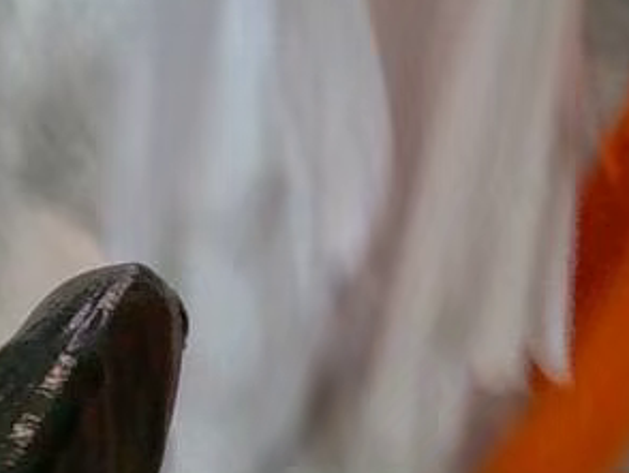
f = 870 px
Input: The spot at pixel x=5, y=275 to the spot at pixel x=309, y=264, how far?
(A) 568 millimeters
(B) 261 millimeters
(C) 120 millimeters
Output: (A) 568 millimeters
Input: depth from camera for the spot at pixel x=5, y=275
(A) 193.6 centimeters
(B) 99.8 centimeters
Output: (B) 99.8 centimeters
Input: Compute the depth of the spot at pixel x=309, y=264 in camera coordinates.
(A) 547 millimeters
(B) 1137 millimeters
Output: (A) 547 millimeters
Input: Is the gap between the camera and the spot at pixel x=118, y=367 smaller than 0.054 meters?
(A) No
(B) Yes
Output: (A) No
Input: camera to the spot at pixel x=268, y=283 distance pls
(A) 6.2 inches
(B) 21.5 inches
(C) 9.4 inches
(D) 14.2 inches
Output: (B) 21.5 inches
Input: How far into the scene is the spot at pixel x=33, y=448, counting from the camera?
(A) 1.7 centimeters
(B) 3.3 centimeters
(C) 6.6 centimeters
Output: (C) 6.6 centimeters
